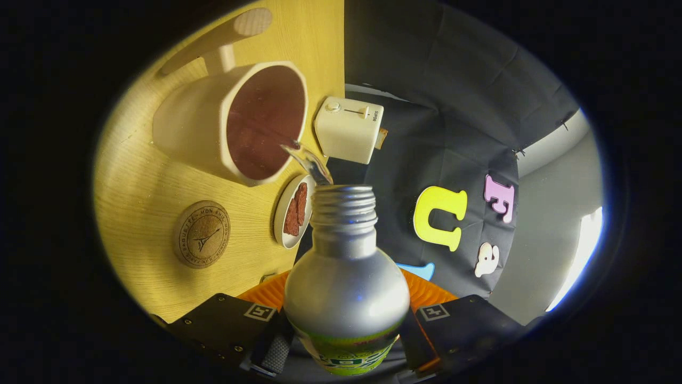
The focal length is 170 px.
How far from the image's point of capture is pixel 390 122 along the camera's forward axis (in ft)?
2.623

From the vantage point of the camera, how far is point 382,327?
0.201 feet

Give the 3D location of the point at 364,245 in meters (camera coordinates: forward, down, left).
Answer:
(0.079, 0.025, -0.009)

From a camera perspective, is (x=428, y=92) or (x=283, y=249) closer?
(x=283, y=249)

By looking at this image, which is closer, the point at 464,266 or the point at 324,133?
the point at 324,133

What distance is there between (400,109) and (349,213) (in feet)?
3.253

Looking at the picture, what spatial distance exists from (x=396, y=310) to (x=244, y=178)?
106mm

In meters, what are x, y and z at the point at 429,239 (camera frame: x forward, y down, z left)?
(0.695, 0.208, -0.373)

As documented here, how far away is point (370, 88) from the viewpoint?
0.828 metres

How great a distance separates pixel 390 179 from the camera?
2.421 ft

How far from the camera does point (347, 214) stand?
0.253 feet

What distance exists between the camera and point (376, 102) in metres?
0.821

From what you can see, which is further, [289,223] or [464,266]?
[464,266]

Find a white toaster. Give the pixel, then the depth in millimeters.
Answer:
(349, 130), 377 millimeters

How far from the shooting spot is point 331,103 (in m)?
0.373

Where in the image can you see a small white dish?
[291,210]

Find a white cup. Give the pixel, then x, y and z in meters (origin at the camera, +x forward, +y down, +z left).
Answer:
(212, 128), at (0.046, -0.030, 0.050)

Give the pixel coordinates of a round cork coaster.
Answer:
[202, 234]

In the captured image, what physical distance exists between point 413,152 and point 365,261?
0.816 meters

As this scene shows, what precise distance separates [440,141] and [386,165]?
0.385m

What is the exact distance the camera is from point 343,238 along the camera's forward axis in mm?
77
